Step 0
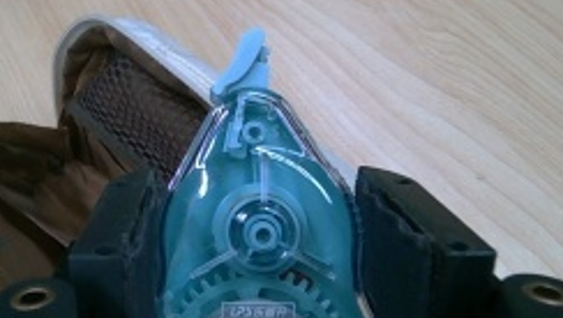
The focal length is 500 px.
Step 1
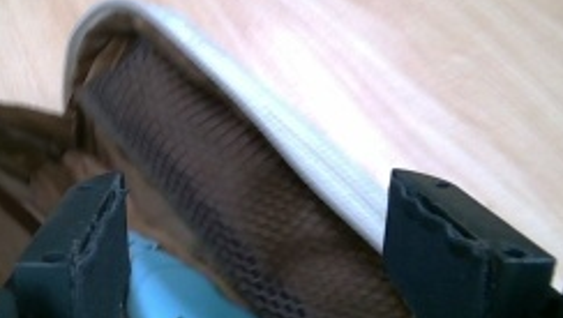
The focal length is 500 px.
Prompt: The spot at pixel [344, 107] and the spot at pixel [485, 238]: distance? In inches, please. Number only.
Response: 8.1

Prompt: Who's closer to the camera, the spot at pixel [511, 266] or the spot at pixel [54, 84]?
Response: spot at pixel [511, 266]

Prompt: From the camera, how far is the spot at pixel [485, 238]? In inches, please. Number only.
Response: 3.1

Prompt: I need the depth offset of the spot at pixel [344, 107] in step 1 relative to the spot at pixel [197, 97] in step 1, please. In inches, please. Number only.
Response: 4.4

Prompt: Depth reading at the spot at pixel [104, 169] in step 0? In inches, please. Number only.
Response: 9.3

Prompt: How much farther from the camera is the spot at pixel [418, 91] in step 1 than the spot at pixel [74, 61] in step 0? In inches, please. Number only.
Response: 3.8

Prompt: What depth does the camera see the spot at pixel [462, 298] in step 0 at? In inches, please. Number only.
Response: 2.9

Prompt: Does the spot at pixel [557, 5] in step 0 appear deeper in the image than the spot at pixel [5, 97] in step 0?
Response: Yes.

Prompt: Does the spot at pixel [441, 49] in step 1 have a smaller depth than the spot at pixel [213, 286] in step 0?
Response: No.

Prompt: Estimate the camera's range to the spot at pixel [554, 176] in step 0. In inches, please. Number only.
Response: 10.7

